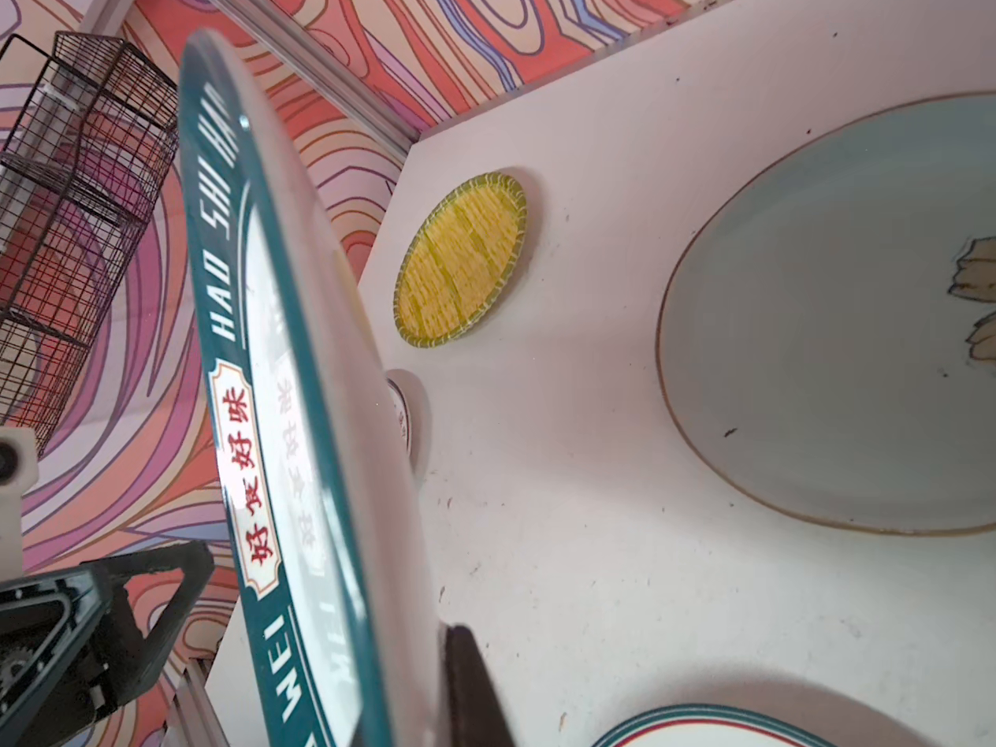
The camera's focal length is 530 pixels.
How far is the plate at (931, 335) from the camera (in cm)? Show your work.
Physical size: about 19.8 cm
Opposite edges: (931, 101), (931, 533)
Size in pixels = 533 - 101 = 432 px
Depth = focal length * physical size / size in pixels = 530 * 19.8 / 432 = 24.3 cm
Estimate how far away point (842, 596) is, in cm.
23.1
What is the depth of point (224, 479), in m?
0.187
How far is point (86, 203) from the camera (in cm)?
55.4
